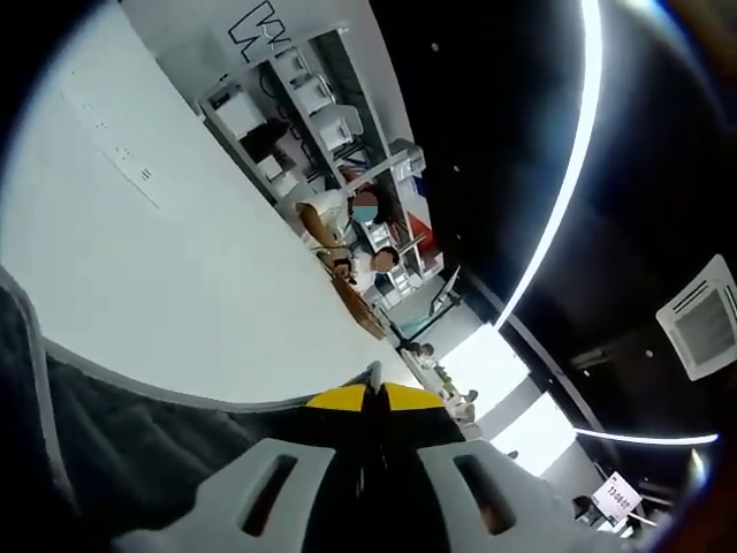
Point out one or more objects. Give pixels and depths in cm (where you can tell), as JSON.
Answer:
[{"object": "white table", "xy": [174, 254], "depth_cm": 16.7}, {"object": "towel", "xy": [115, 426]}]

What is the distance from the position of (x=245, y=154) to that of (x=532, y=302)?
4.38 m

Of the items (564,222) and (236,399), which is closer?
(236,399)

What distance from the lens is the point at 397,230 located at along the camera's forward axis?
3.84 metres

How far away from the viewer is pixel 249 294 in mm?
277

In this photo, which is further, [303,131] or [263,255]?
[303,131]

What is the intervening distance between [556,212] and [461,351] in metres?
4.34

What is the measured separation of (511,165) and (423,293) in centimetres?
428.1

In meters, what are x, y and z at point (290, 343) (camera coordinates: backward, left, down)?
(-0.299, 0.108, 0.090)

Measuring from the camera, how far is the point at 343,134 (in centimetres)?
180.4

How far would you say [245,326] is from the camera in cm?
22.3

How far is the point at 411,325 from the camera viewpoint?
191.9 cm

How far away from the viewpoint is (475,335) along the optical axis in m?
5.34

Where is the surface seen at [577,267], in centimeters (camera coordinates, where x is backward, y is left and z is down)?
(-215.5, -245.9, -9.2)

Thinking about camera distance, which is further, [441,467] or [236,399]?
[236,399]

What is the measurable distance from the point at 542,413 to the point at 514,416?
79.5 centimetres

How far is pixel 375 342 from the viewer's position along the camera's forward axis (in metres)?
1.08

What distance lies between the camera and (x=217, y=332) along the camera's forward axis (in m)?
0.17
